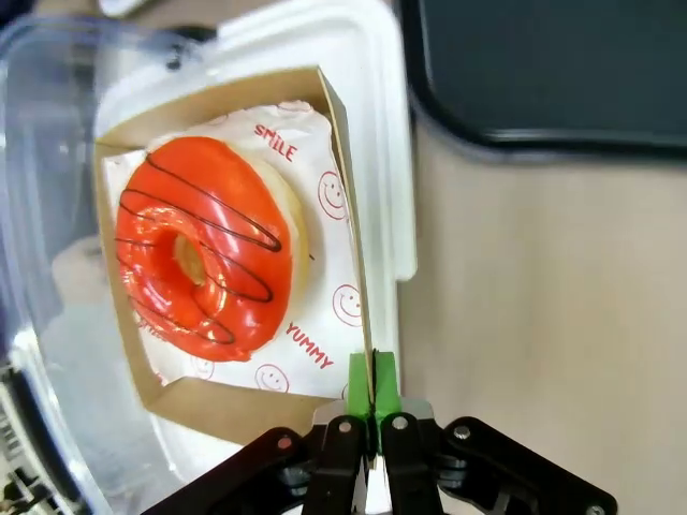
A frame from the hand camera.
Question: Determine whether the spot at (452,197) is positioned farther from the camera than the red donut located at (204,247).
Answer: Yes

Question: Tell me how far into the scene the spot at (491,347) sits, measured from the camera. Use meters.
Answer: It's roughly 0.240 m from the lens.

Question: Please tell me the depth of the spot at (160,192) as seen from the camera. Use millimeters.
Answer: I'd say 126 mm.

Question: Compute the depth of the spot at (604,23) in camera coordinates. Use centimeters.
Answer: Looks like 16.2 cm.

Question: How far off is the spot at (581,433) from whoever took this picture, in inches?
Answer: It's about 8.8 in away.

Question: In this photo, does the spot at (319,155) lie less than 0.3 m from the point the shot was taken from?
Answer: Yes

